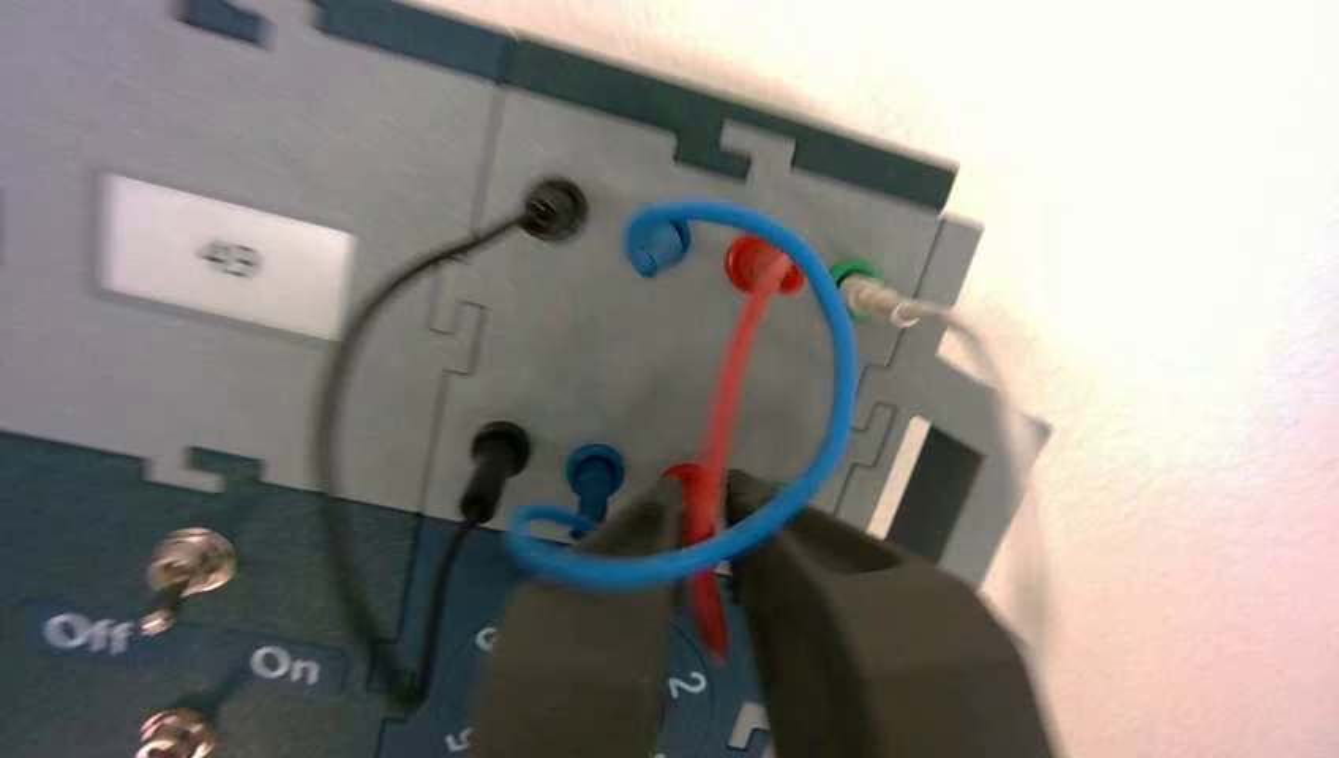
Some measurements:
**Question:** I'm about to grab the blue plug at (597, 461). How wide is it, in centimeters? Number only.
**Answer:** 1.2

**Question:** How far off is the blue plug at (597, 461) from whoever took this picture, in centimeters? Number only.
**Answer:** 16.0

